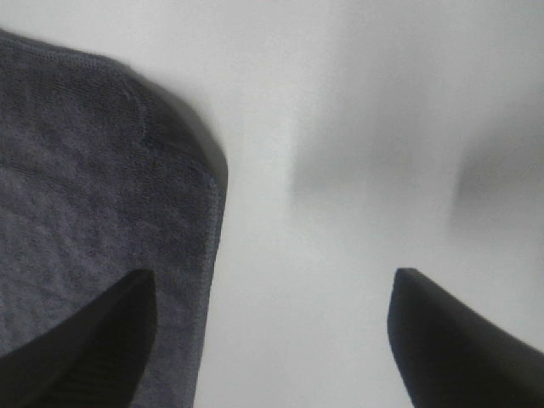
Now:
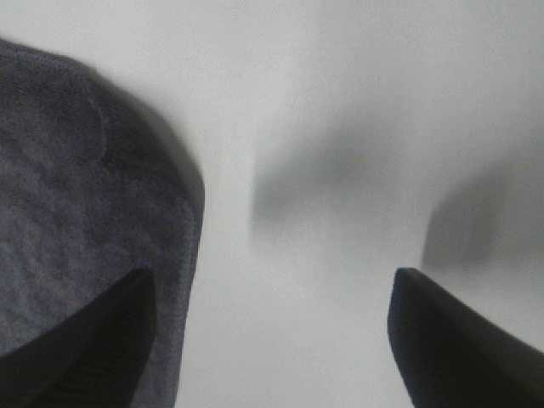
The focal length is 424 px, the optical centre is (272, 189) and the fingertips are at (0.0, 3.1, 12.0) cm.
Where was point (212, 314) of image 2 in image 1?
[235, 282]
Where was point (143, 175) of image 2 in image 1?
[177, 154]
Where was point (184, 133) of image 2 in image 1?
[210, 120]
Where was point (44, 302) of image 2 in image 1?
[78, 279]
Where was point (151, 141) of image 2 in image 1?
[182, 126]
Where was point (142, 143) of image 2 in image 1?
[174, 127]
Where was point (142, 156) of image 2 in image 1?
[175, 138]
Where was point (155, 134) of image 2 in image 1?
[184, 121]
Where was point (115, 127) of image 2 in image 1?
[151, 113]
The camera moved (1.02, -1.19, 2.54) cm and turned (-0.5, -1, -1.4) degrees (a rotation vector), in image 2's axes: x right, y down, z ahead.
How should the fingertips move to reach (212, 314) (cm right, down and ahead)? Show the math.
Match in image 1: (235, 282)
Lens distortion: small
With the camera's turn undone = (235, 282) rotated by (0.5, 1, 1.4) degrees = (240, 277)
Disparity in y = 277 - 314 = -37 px
Pixels from centre = 277 - 189 = 88 px
Depth = (focal length * move down - pixels from centre * move ahead) / disparity = (424 * (-1.19) - 88 * 2.54) / (-37) = (-504.56 - 223.52) / (-37) = -728.08 / (-37) = 19.7 cm
Right of the camera = (x - centre x) * depth / focal length = (212 - 272) * 19.7 / 424 = -2.8 cm
Down from the camera = (y - centre y) * depth / focal length = (314 - 189) * 19.7 / 424 = 5.8 cm
From the fingertips = (right, down, depth) - fingertips = (-2.8, 5.8, 19.7) - (0.0, 3.1, 12.0) = (-2.8, 2.7, 7.7) cm
Would closing now pinch that exact spot? no
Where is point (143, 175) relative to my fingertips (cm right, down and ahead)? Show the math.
Match in image 1: (177, 154)
Lens distortion: small
With the camera's turn undone = (177, 154) rotated by (0.5, 1, 1.4) degrees = (186, 148)
Disparity in x = 186 - 143 = 43 px
Pixels from centre = 186 - 272 = -86 px
Depth = (focal length * move right - pixels from centre * move ahead) / disparity = (424 * 1.02 - (-86) * 2.54) / 43 = (432.48 - (-218.44)) / 43 = 650.92 / 43 = 15.1 cm
Right of the camera = (x - centre x) * depth / focal length = (143 - 272) * 15.1 / 424 = -4.6 cm
Down from the camera = (y - centre y) * depth / focal length = (175 - 189) * 15.1 / 424 = -0.5 cm
From the fingertips = (right, down, depth) - fingertips = (-4.6, -0.5, 15.1) - (0.0, 3.1, 12.0) = (-4.6, -3.6, 3.1) cm
Would closing now pinch that exact spot? no
